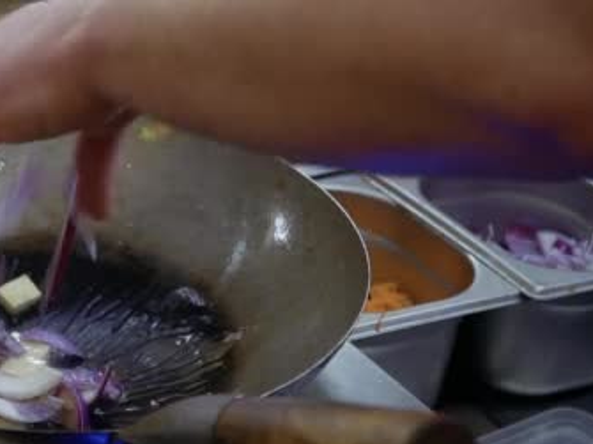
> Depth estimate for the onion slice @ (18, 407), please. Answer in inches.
~34 in
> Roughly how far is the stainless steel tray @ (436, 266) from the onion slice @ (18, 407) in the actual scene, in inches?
~17 in
